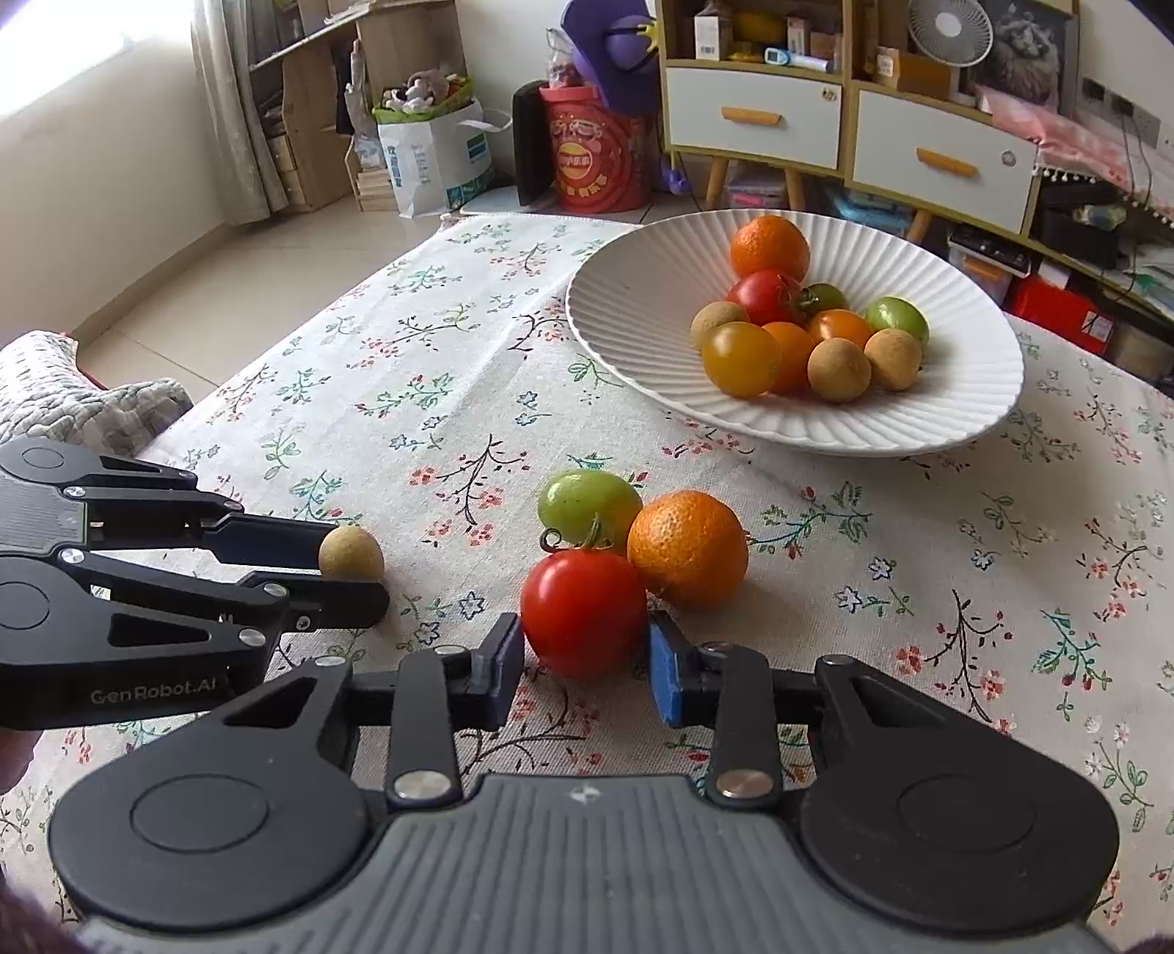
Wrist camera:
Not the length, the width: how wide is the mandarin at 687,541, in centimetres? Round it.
~4 centimetres
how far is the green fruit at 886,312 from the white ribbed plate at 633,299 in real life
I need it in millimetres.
~117 millimetres
